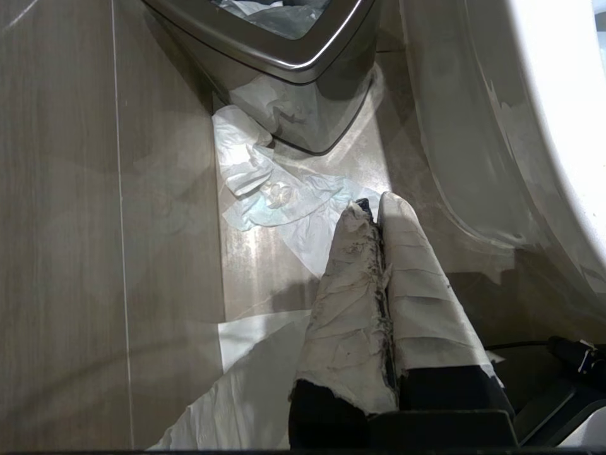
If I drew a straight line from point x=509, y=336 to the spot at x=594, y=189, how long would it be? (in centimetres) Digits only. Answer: 48.0
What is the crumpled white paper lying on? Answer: The tiled floor.
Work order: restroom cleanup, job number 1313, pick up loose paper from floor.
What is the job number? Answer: The job number is 1313.
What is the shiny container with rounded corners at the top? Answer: It is a trash bin.
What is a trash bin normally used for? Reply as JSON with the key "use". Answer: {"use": "holding waste until it is thrown out"}
